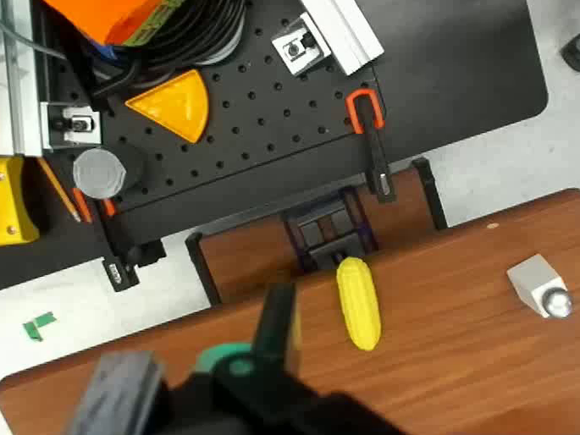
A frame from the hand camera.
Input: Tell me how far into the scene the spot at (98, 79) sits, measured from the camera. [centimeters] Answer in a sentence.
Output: The distance between the lens and the spot at (98, 79) is 58.3 centimeters.
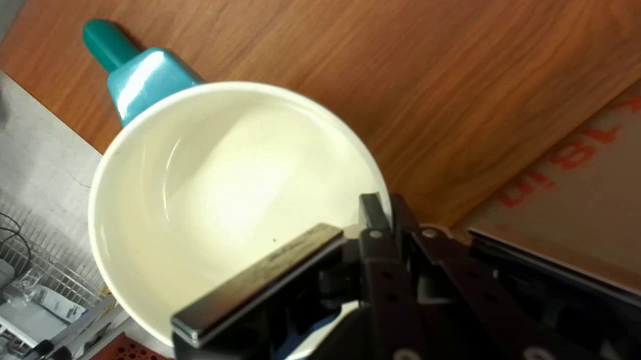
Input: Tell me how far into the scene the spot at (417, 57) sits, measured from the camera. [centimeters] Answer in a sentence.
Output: The distance between the lens and the spot at (417, 57) is 24.4 centimeters.
